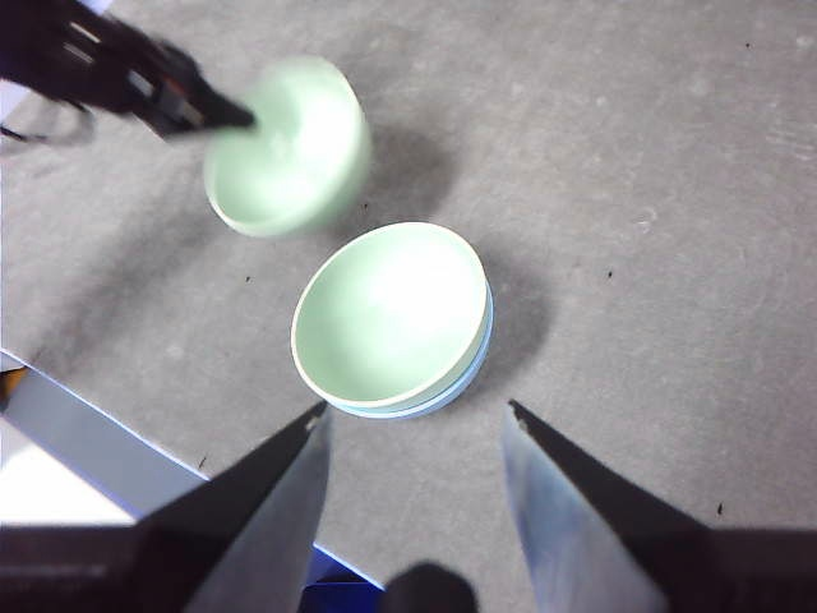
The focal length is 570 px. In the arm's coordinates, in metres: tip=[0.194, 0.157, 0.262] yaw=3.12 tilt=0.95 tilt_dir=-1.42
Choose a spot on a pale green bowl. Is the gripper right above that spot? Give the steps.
Pale green bowl: at (278, 178)
Spot straight below the gripper: (516, 571)
Error right in the image ≈ -0.170 m
Error up in the image ≈ 0.300 m
Image right, in the arm's axes = (cos(yaw), sin(yaw)) = (cos(3.12), sin(3.12)) = (-1.000, 0.022)
Image up, in the arm's axes = (-sin(yaw), cos(yaw)) = (-0.022, -1.000)
Move = error right × image right + error up × image up = -0.170 × (-1.000, 0.022) + 0.300 × (-0.022, -1.000) = (0.163, -0.304) m
Target = tip + move = (0.194, 0.157) + (0.163, -0.304) = (0.357, -0.147) m
Length of the move = √(0.163² + (-0.304)²) = 0.345 m
Lined up (within 0.02 m)? 0.345 ≥ 0.02, so no
